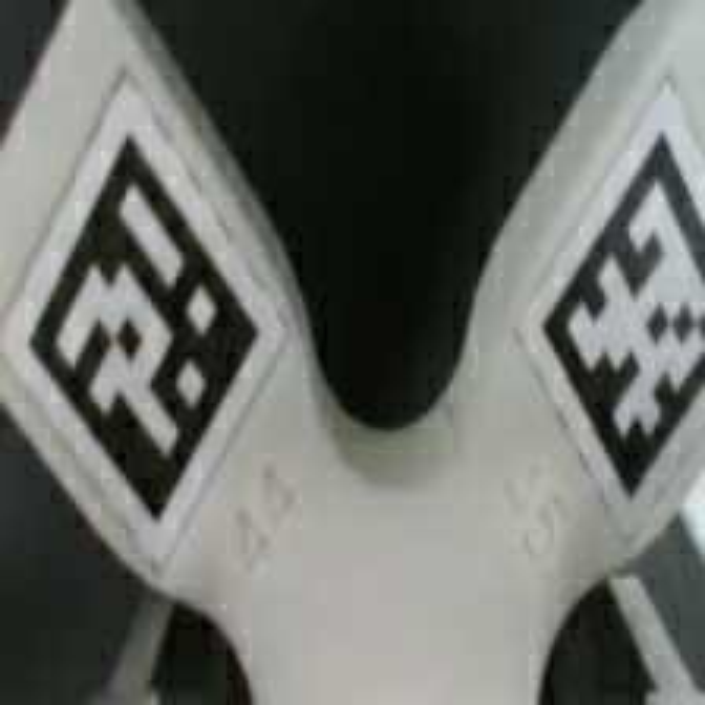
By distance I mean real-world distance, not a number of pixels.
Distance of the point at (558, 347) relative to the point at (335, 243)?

5.6 centimetres

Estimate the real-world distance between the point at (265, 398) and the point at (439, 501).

2.5 centimetres

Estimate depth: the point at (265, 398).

6.6 centimetres

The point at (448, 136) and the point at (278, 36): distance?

3.8 centimetres

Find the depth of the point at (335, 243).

11.1 centimetres

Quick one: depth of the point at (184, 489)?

6.8 centimetres

